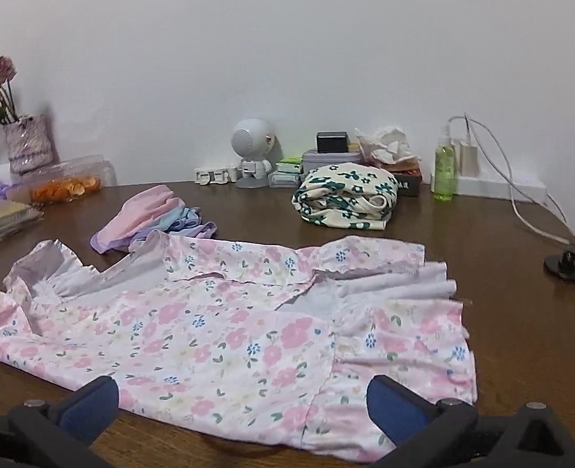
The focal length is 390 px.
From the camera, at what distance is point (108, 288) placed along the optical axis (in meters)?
0.383

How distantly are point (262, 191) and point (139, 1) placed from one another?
541mm

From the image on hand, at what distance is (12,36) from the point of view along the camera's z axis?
0.878 meters

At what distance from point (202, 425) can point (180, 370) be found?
0.063 meters

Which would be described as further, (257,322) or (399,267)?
(399,267)

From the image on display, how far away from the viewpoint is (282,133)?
30.15 inches

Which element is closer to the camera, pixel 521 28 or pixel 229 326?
pixel 229 326

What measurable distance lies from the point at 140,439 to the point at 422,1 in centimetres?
74.3

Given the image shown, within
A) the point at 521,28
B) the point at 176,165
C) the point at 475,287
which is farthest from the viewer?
the point at 176,165

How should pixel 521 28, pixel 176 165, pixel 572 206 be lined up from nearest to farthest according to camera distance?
pixel 521 28
pixel 572 206
pixel 176 165

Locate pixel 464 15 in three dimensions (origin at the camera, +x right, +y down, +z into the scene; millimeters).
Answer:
(319, -392, 563)

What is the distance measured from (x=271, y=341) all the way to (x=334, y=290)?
3.82 inches

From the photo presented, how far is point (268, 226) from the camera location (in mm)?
544

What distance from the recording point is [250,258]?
0.400 m

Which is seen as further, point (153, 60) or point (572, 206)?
point (153, 60)

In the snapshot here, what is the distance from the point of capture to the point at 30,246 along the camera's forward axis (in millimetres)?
574

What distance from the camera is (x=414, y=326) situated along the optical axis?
25.2cm

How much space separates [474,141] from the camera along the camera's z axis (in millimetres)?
622

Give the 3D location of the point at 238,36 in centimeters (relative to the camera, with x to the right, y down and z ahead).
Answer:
(-8.7, -40.0, 71.5)

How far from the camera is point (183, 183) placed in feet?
2.792

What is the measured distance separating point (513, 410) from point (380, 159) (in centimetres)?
50.3

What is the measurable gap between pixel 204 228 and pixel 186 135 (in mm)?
389

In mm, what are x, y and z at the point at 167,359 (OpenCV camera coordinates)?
(-92, 96, 280)
